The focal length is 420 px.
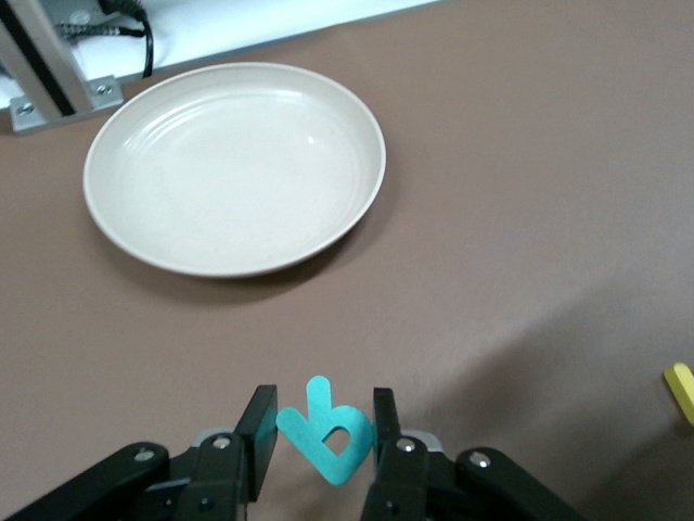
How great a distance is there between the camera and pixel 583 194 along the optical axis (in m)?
0.309

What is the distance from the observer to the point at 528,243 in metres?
0.283

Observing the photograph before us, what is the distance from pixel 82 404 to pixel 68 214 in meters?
0.135

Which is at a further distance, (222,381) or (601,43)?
(601,43)

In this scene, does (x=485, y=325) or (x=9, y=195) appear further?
(x=9, y=195)

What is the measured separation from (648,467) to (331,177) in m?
0.251

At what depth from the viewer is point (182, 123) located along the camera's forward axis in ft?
1.070

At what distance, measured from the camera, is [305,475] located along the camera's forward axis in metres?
0.202

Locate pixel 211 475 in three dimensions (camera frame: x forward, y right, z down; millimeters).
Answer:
(97, -32, 49)

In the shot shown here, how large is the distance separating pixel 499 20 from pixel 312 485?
47.0 cm

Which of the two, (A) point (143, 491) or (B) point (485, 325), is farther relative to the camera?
(B) point (485, 325)

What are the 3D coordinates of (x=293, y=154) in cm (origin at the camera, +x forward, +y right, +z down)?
(31.5, -4.3, -8.3)

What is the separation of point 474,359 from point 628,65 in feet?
1.170

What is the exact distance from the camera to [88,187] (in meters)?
0.259

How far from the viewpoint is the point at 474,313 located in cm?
25.3

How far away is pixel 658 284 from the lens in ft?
0.882

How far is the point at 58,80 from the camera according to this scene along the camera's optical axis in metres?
0.304
